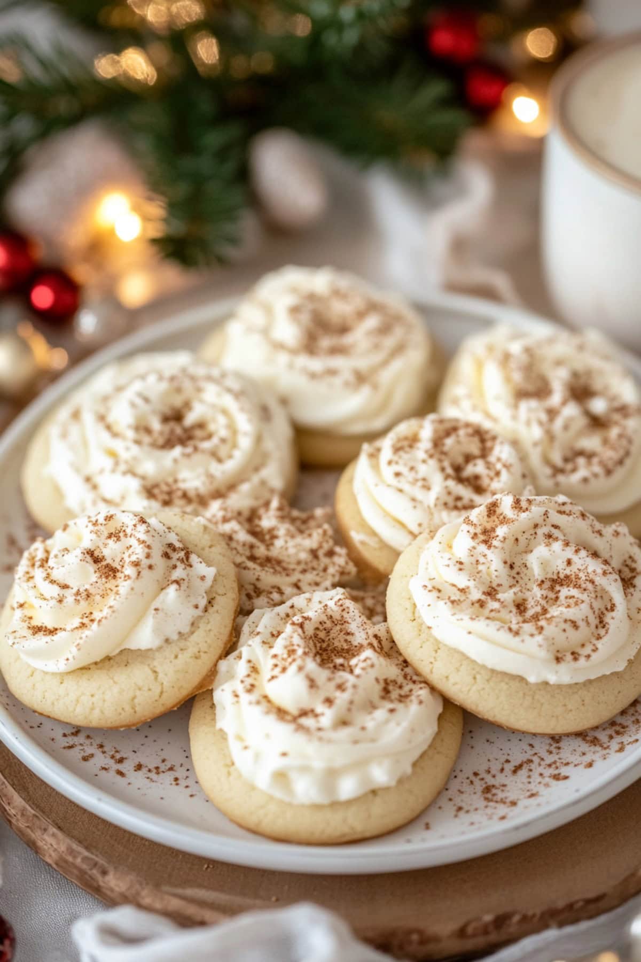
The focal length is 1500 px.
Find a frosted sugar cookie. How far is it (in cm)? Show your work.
Location: (158, 442)
Edges: (26, 459), (289, 426)
Size in the image = √((289 − 26)² + (459 − 426)²) = 265 px
Actual size ≈ 7.4 cm
Depth = focal length × actual size / size in the image = 1500 × 7.4 / 265 = 41.9 cm
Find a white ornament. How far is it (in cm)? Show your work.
Location: (287, 180)
Edges: (267, 130), (306, 228)
Size in the image = √((306 − 267)² + (228 − 130)²) = 105 px
Actual size ≈ 3.6 cm
Depth = focal length × actual size / size in the image = 1500 × 3.6 / 105 = 51.4 cm
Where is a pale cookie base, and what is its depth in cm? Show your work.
Location: (53, 498)
Edges: (20, 485), (297, 479)
Size in the image = √((297 − 20)² + (485 − 479)²) = 277 px
Actual size ≈ 7.7 cm
Depth = focal length × actual size / size in the image = 1500 × 7.7 / 277 = 41.7 cm
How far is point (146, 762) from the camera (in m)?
0.365
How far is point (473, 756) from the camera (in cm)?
36.6
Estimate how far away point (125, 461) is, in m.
0.408
